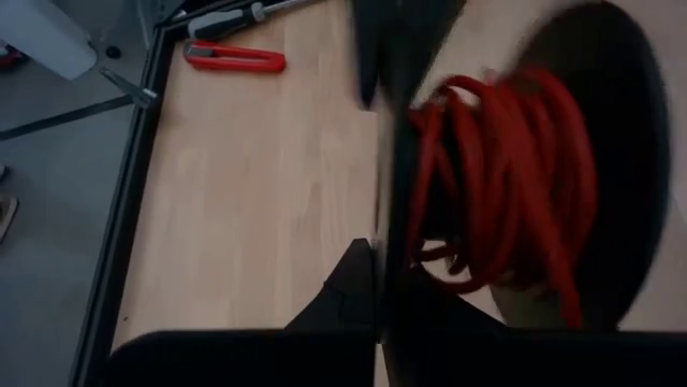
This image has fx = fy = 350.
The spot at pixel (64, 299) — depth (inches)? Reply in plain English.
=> Maybe 55.7 inches.
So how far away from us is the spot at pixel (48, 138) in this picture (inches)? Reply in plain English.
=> I'd estimate 73.4 inches.
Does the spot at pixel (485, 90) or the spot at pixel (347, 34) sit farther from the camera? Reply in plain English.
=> The spot at pixel (347, 34) lies farther out.
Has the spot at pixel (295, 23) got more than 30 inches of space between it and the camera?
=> no
